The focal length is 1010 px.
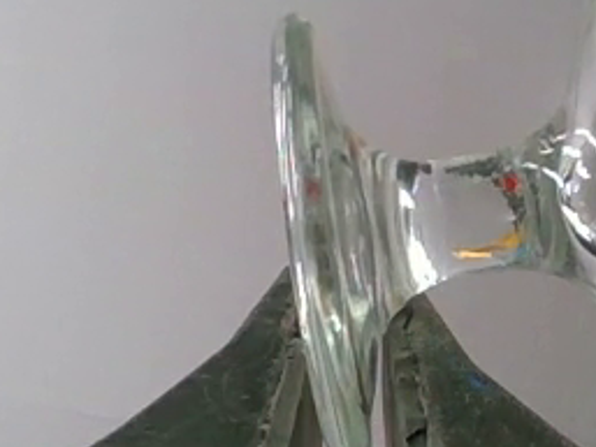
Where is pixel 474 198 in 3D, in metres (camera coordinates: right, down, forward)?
(0.021, -0.003, 0.117)

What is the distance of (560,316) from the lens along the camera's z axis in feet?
2.685

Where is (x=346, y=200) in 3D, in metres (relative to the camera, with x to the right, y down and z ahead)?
(0.006, -0.003, 0.114)

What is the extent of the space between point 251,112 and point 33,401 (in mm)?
261

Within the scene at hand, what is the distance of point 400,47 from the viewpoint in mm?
813

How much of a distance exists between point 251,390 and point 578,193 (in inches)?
1.72

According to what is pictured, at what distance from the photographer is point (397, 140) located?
0.802 metres

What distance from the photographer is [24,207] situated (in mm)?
717

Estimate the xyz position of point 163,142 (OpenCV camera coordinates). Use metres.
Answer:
(-0.097, -0.061, 0.750)

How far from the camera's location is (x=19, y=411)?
702 mm

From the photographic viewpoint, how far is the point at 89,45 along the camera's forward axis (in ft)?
2.436

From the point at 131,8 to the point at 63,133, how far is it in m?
0.108

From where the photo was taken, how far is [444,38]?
826mm

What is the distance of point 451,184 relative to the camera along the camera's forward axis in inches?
4.61

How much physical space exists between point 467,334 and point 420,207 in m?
0.696

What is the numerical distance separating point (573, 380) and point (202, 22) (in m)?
0.415

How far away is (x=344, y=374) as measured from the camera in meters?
0.110
